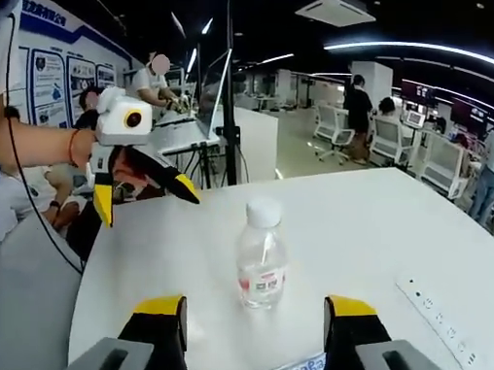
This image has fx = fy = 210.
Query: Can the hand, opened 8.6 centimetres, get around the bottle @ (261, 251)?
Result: Yes
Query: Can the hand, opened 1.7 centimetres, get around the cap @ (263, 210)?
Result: No
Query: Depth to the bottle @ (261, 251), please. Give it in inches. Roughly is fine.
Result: 8 inches
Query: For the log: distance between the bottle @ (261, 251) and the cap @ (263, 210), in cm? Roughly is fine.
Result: 4 centimetres
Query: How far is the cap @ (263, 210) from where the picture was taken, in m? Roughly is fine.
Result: 0.18 metres
